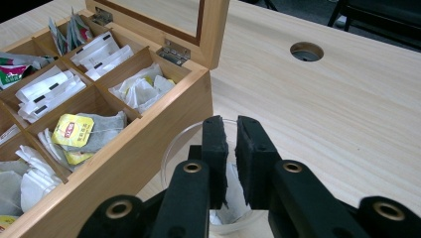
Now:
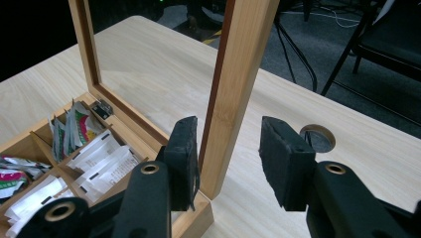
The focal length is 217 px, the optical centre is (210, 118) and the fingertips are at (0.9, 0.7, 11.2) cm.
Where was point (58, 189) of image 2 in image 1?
[64, 80]
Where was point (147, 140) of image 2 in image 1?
[147, 32]
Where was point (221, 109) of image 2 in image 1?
out of view
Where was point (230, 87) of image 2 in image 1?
out of view
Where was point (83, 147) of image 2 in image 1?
[86, 44]
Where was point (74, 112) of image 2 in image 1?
[75, 22]
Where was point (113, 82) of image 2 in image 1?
out of view
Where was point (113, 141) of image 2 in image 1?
[114, 44]
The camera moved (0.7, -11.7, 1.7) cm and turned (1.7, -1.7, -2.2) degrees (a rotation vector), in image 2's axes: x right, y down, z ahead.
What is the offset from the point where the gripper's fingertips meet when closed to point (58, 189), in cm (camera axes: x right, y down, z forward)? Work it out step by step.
In image 1: (64, 80)
Lens distortion: small
Corrected for the turn = (64, 80) rotated by (-1.7, 1.7, 2.2) degrees = (75, 82)
Shift in y = 82 − 189 = -107 px
Pixels from centre = 82 − 118 = -36 px
Depth = (focal length × move down − pixels from centre × move ahead) / shift = (217 × (-11.7) − (-36) × 1.7) / (-107) = (-2538.9 − (-61.2)) / (-107) = -2477.7 / (-107) = 23.2 cm
Right of the camera ≈ -16.5 cm
Down from the camera ≈ 7.7 cm
From the fingertips = (right, down, depth) − fingertips = (-16.5, 7.7, 23.2) − (0.9, 0.7, 11.2) = (-17.4, 7.0, 12.0) cm
Between the fingers? no
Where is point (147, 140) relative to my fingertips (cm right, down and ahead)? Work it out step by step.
In image 1: (147, 32)
Lens distortion: small
Corrected for the turn = (147, 32) rotated by (-1.7, 1.7, 2.2) degrees = (158, 38)
Shift in y = 38 − 140 = -102 px
Pixels from centre = 38 − 118 = -80 px
Depth = (focal length × move down − pixels from centre × move ahead) / shift = (217 × (-11.7) − (-80) × 1.7) / (-102) = (-2538.9 − (-136)) / (-102) = -2402.9 / (-102) = 23.6 cm
Right of the camera = (x − centre x) × depth / focal length = (147 − 210) × 23.6 / 217 = -6.9 cm
Down from the camera = (y − centre y) × depth / focal length = (140 − 118) × 23.6 / 217 = 2.4 cm
From the fingertips = (right, down, depth) − fingertips = (-6.9, 2.4, 23.6) − (0.9, 0.7, 11.2) = (-7.8, 1.7, 12.4) cm
Between the fingers? no
